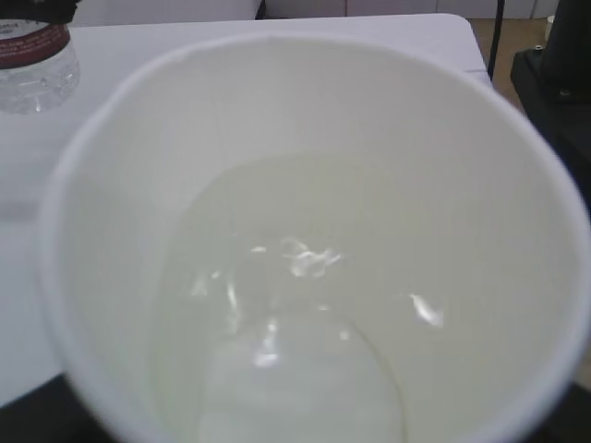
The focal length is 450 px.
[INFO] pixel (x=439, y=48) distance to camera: 455 mm
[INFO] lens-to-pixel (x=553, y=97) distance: 355 mm
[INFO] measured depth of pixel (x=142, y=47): 509 mm
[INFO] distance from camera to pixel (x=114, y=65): 486 mm
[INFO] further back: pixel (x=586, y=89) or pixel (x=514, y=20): pixel (x=514, y=20)
